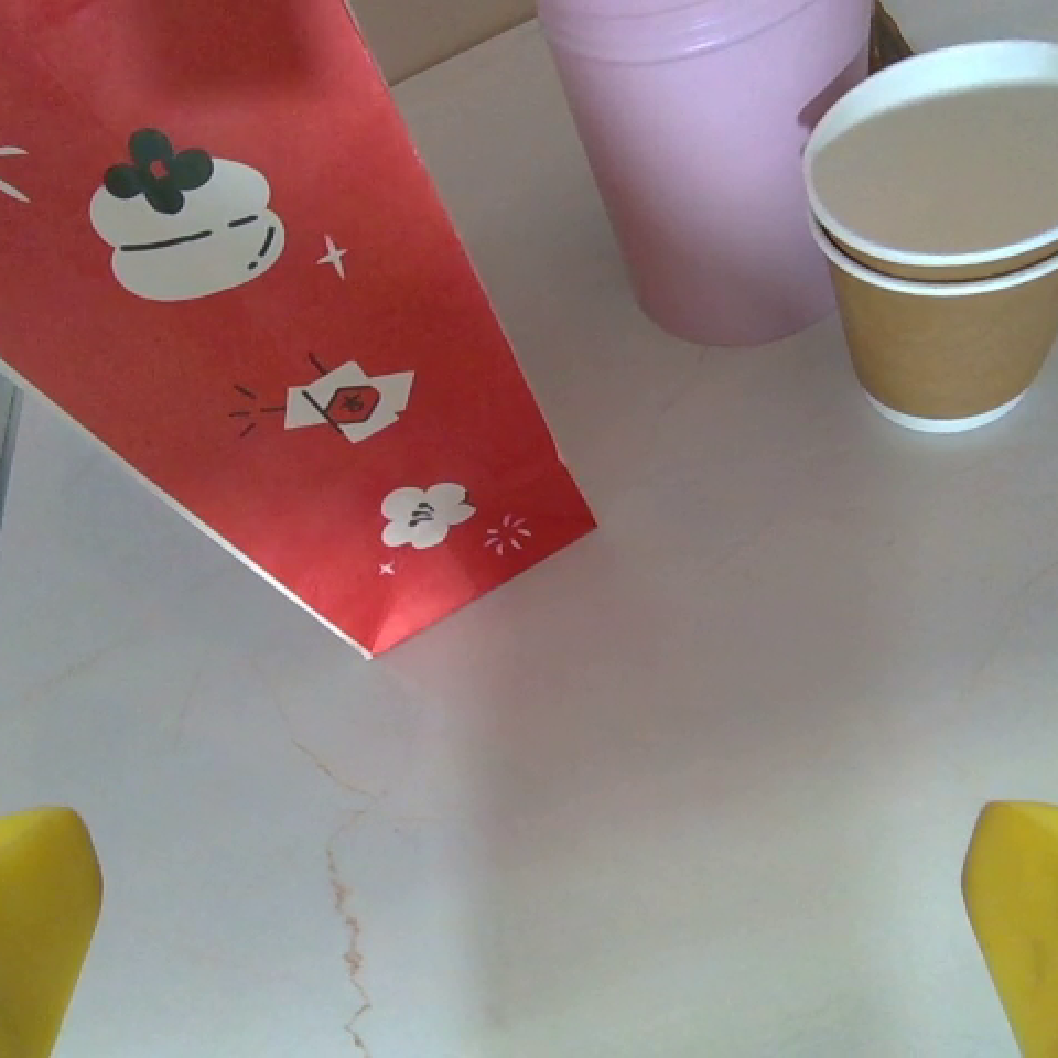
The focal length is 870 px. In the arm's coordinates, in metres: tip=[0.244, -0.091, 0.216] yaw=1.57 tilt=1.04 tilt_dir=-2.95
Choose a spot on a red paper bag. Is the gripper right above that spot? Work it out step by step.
Red paper bag: at (168, 199)
Spot straight below the gripper: (743, 985)
Offset right in the image ≈ -0.079 m
Offset up in the image ≈ 0.140 m
Image right, in the arm's axes = (cos(yaw), sin(yaw)) = (cos(1.57), sin(1.57)) = (0.001, 1.000)
Image up, in the arm's axes = (-sin(yaw), cos(yaw)) = (-1.000, 0.001)
Move = offset right × image right + offset up × image up = -0.079 × (0.001, 1.000) + 0.140 × (-1.000, 0.001) = (-0.140, -0.079) m
Target = tip + move = (0.244, -0.091) + (-0.140, -0.079) = (0.104, -0.170) m
Distance to move = √((-0.140)² + (-0.079)²) = 0.161 m
Lined up (within 0.02 m)? 0.161 ≥ 0.02, so no
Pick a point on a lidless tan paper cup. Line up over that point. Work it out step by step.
Lidless tan paper cup: at (970, 159)
Spot straight below the gripper: (743, 985)
Offset right in the image ≈ 0.106 m
Offset up in the image ≈ 0.199 m
Image right, in the arm's axes = (cos(yaw), sin(yaw)) = (cos(1.57), sin(1.57)) = (0.001, 1.000)
Image up, in the arm's axes = (-sin(yaw), cos(yaw)) = (-1.000, 0.001)
Move = offset right × image right + offset up × image up = 0.106 × (0.001, 1.000) + 0.199 × (-1.000, 0.001) = (-0.199, 0.106) m
Target = tip + move = (0.244, -0.091) + (-0.199, 0.106) = (0.045, 0.015) m
Distance to move = √((-0.199)² + 0.106²) = 0.225 m
Lined up to begin with (within 0.02 m)? 0.225 ≥ 0.02, so no
